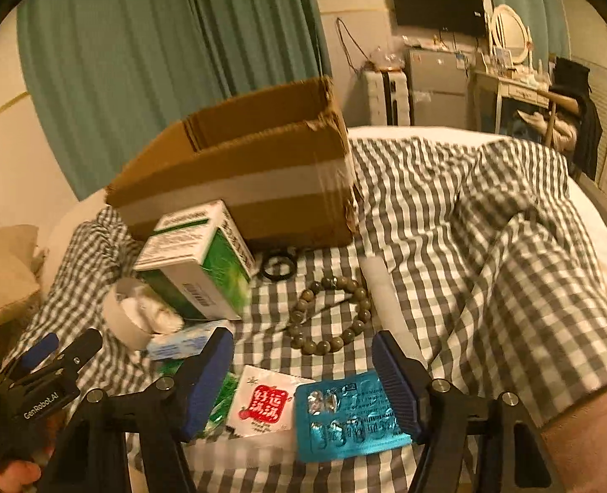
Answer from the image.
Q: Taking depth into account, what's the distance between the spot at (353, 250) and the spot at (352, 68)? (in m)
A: It's about 1.942 m.
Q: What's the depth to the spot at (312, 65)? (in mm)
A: About 1670 mm.
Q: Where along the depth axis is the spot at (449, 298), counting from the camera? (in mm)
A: I'd say 214 mm.
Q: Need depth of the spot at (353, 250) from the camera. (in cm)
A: Somewhere near 28.3 cm.
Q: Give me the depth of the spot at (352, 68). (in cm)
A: Looks like 161.8 cm.
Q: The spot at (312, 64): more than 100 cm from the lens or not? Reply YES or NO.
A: YES.
